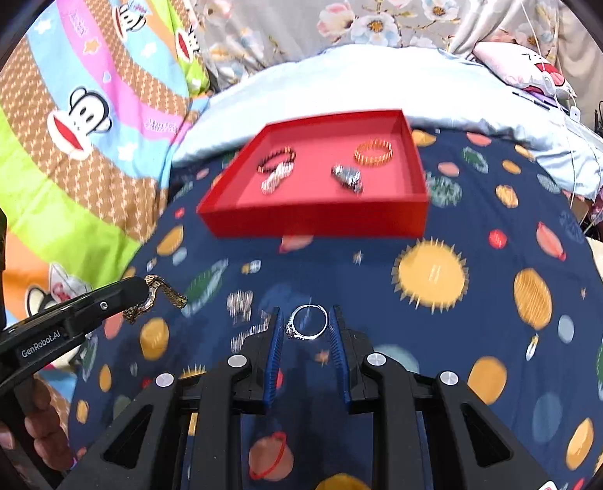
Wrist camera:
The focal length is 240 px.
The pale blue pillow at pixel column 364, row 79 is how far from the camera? Close to 53.1 centimeters.
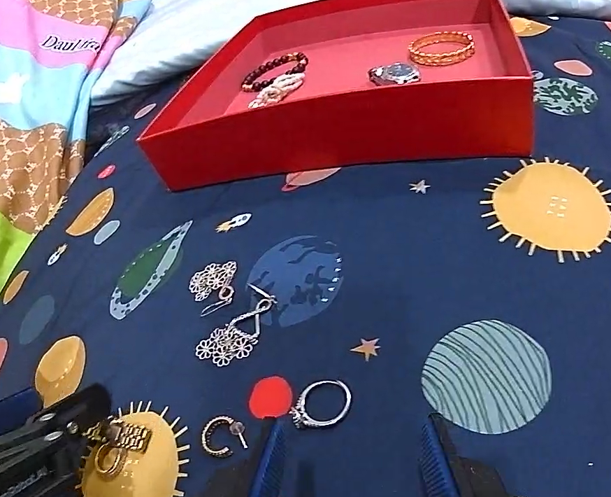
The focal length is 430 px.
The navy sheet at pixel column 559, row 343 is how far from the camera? Close to 14.2 centimeters.
